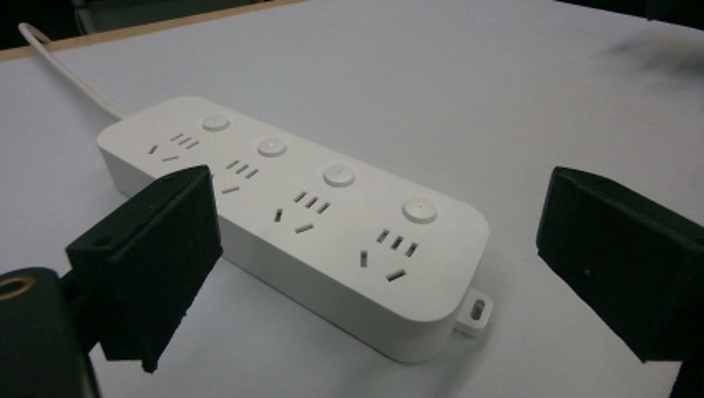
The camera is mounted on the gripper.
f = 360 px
Query: How much distance separates the camera from the power strip at pixel (316, 216), in cm?
Result: 15.4 cm
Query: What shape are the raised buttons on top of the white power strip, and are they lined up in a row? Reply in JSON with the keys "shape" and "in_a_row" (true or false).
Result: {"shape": "round", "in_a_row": true}
Query: how far between the power strip at pixel (316, 216) and pixel (434, 126)
Answer in cm.
Result: 15.9 cm
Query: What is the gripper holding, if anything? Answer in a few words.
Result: Nothing, it's empty.
Query: What distance separates pixel (434, 126) from the camera, in cm?
Result: 27.7 cm
Query: Pixel (696, 203) to pixel (123, 286), how far, in cm?
Result: 29.3 cm
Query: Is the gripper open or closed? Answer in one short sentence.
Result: The gripper is open.
